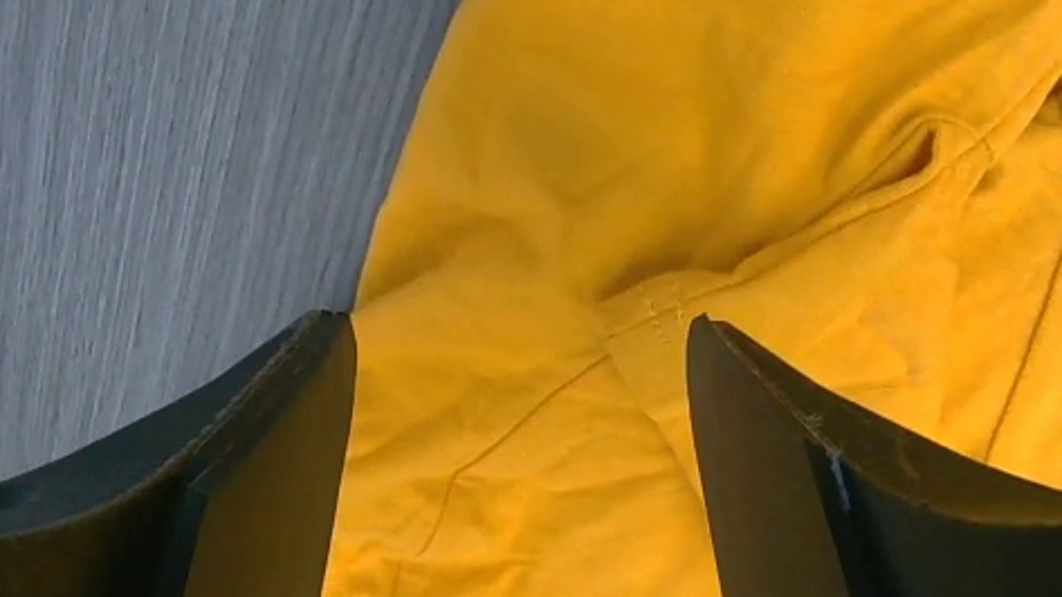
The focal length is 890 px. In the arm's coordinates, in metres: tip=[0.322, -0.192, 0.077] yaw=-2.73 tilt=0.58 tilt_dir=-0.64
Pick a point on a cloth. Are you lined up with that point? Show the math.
Cloth: at (847, 52)
Going straight down, the gripper lands at: (579, 247)
Error right in the image ≈ 0.049 m
Error up in the image ≈ 0.043 m
Image right, in the arm's axes = (cos(yaw), sin(yaw)) = (cos(-2.73), sin(-2.73)) = (-0.916, -0.400)
Image up, in the arm's axes = (-sin(yaw), cos(yaw)) = (0.400, -0.916)
Move = error right × image right + error up × image up = 0.049 × (-0.916, -0.400) + 0.043 × (0.400, -0.916) = (-0.028, -0.059) m
Target = tip + move = (0.322, -0.192) + (-0.028, -0.059) = (0.294, -0.251) m
Distance to move = √((-0.028)² + (-0.059)²) = 0.065 m
Lined up (within 0.02 m)? 0.065 ≥ 0.02, so no
